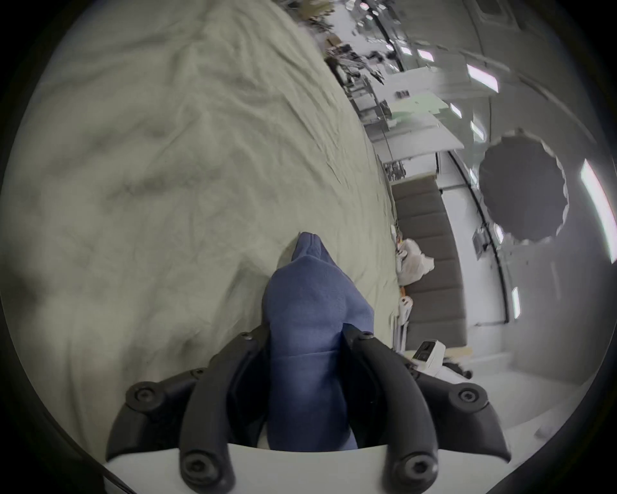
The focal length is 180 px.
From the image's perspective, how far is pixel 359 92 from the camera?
114.29 inches

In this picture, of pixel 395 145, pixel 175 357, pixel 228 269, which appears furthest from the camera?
pixel 395 145

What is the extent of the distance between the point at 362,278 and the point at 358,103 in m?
5.29

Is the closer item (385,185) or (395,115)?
(385,185)

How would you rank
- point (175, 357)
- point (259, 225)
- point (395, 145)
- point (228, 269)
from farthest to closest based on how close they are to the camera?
1. point (395, 145)
2. point (259, 225)
3. point (228, 269)
4. point (175, 357)

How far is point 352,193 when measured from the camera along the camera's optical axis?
1.130ft

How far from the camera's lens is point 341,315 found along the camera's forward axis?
11.2cm

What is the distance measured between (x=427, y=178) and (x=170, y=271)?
1.44m

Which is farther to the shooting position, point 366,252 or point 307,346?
point 366,252

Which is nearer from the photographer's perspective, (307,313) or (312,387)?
(312,387)

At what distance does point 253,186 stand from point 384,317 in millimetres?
465

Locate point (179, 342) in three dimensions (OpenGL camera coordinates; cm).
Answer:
(-6.8, -5.0, -7.1)

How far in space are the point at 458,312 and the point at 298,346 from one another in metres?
1.01

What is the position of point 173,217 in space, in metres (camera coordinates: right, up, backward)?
(-0.070, 0.015, -0.077)

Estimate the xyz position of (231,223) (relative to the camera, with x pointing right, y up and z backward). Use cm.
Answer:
(-4.9, 1.5, -10.9)

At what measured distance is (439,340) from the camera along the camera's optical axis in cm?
68.2

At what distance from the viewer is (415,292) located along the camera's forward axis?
0.86m

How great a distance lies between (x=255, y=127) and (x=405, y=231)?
110.3 cm

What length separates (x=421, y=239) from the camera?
94.8cm

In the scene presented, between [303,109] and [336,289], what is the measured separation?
0.26m

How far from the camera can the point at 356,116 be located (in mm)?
737

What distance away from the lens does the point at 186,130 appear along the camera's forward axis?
0.08 m

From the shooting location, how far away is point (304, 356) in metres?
0.09
